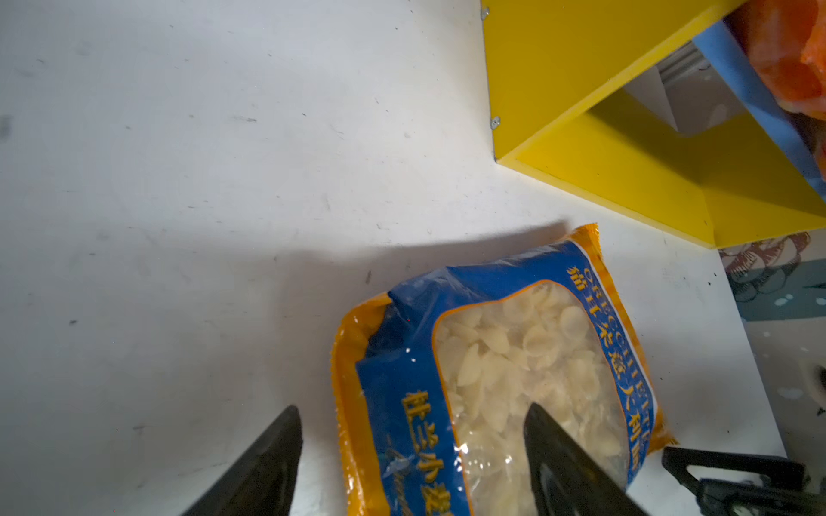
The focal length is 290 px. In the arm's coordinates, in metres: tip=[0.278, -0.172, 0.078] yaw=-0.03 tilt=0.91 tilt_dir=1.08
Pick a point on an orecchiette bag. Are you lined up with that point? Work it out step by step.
Orecchiette bag: at (483, 339)
Going straight down, the gripper lands at: (378, 409)
Offset right in the image ≈ 0.052 m
Offset up in the image ≈ 0.026 m
Image right, in the arm's axes = (cos(yaw), sin(yaw)) = (cos(-0.03), sin(-0.03)) = (1.000, -0.030)
Image up, in the arm's axes = (-sin(yaw), cos(yaw)) = (0.030, 1.000)
Move = offset right × image right + offset up × image up = 0.052 × (1.000, -0.030) + 0.026 × (0.030, 1.000) = (0.053, 0.024) m
New position = tip + move = (0.278, -0.172) + (0.053, 0.024) = (0.331, -0.148) m
Length of the move = √(0.053² + 0.024²) = 0.058 m
Lined up (within 0.02 m)? 0.058 ≥ 0.02, so no
